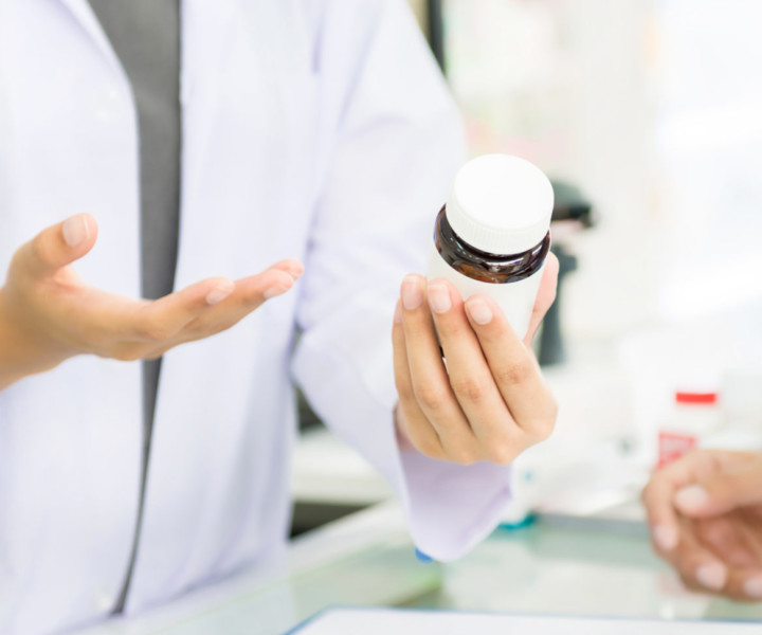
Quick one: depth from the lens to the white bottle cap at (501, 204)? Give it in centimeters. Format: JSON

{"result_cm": 54.9}

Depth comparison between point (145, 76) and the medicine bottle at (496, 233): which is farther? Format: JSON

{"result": "point (145, 76)"}

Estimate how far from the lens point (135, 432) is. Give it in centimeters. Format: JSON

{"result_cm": 73.5}

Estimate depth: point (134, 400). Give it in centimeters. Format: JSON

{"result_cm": 73.7}

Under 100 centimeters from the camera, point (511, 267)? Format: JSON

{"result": true}

